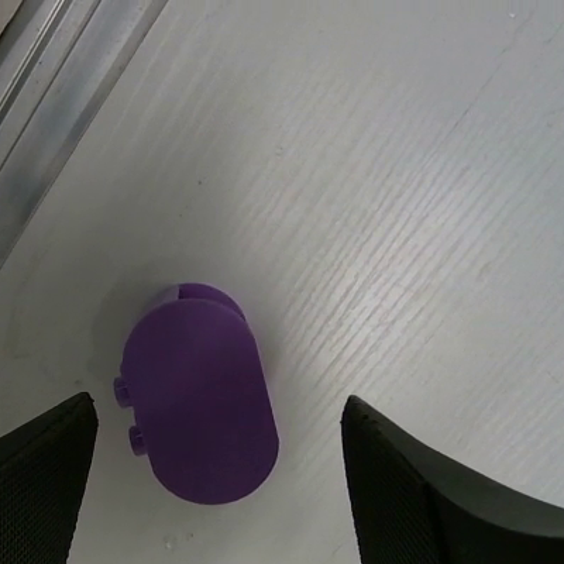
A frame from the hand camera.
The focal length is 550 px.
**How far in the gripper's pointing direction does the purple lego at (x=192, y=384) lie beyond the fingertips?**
7 mm

